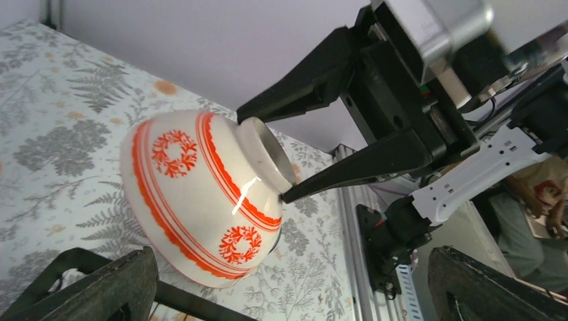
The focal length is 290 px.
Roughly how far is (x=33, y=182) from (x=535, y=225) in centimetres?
256.3

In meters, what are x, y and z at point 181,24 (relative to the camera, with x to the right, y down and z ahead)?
(-0.220, -0.288, 0.613)

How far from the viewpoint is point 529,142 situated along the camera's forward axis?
15.61 inches

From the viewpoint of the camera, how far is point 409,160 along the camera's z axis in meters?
0.14

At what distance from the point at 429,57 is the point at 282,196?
101 mm

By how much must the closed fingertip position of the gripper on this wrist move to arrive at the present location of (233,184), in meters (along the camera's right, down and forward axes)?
(-0.027, -0.022, 0.046)

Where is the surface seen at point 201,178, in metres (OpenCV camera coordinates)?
(-0.039, 0.009, 0.135)

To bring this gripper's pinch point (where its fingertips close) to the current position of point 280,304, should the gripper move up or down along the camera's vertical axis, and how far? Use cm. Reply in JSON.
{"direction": "down", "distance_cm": 18.2}

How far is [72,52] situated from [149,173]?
580 mm

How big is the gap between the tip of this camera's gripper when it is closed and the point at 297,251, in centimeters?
43.5

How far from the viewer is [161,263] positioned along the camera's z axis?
1.259ft

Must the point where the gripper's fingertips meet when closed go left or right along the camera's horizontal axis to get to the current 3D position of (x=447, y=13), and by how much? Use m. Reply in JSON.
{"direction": "right", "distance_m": 0.051}

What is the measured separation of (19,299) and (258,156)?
262 millimetres

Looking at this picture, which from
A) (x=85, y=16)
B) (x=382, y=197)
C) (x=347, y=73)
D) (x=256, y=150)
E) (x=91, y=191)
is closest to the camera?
(x=256, y=150)

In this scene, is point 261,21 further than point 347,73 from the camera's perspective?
Yes

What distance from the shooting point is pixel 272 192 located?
16.1 centimetres

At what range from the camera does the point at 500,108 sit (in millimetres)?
676

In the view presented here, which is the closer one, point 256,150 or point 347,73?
point 256,150

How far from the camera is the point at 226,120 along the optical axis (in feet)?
0.56

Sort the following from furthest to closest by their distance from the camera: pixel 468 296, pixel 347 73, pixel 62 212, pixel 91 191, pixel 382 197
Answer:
pixel 382 197
pixel 91 191
pixel 62 212
pixel 347 73
pixel 468 296

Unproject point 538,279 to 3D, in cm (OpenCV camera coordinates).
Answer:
(160.9, 76.3, 182.1)

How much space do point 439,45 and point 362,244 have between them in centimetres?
55.0

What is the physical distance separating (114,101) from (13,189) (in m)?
0.22

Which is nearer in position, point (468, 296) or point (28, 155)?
point (468, 296)

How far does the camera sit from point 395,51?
0.15m

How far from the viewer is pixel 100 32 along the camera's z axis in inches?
24.39

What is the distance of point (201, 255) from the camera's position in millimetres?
135
